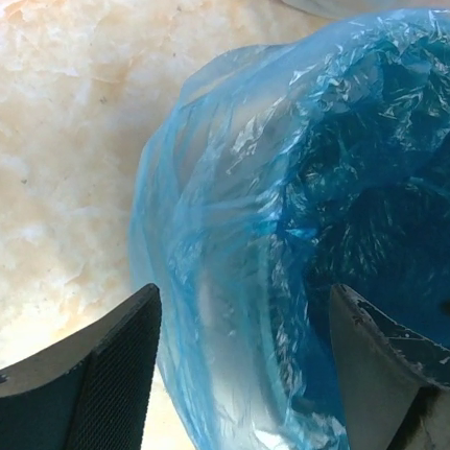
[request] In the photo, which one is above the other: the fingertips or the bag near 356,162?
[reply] the bag near 356,162
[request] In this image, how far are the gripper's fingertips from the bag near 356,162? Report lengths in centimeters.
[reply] 20.5
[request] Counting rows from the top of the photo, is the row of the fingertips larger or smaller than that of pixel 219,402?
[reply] smaller
